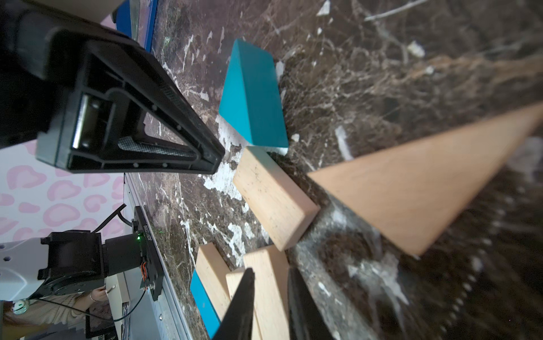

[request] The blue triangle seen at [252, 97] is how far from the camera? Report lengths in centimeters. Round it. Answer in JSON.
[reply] {"result_cm": 10}
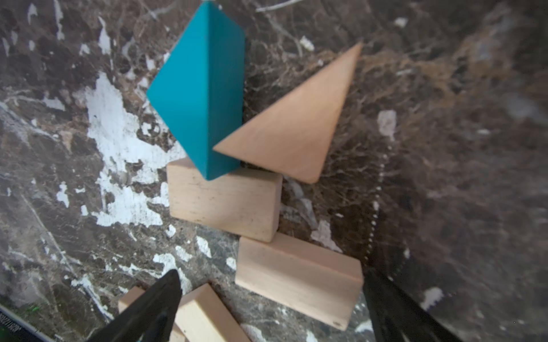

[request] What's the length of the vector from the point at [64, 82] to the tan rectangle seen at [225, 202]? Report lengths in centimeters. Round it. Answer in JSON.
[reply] {"result_cm": 14}
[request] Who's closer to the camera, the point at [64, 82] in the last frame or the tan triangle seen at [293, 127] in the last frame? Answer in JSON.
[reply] {"result": "tan triangle seen at [293, 127] in the last frame"}
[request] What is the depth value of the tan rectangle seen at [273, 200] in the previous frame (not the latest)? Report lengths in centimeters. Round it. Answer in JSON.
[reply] {"result_cm": 11}
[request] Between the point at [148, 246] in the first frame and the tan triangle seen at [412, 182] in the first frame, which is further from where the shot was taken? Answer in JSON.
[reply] {"result": "point at [148, 246] in the first frame"}
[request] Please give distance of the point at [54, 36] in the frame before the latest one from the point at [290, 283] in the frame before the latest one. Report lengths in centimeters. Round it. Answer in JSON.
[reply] {"result_cm": 14}
